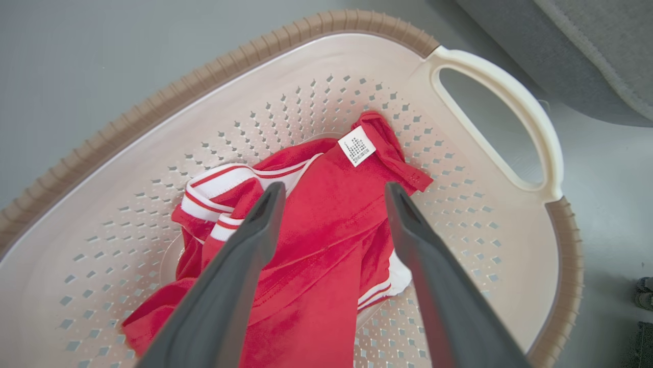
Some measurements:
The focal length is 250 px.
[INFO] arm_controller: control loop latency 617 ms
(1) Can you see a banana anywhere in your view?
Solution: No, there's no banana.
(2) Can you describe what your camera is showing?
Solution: Two dark gripper fingers reach over a pale, perforated basket holding red fabric with white stripes, set on a grey floor.
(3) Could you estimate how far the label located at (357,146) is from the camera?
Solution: About 0.186 m
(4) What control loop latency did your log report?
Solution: 617 ms
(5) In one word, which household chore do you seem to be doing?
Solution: Laundry
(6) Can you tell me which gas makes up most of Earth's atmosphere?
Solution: Nitrogen
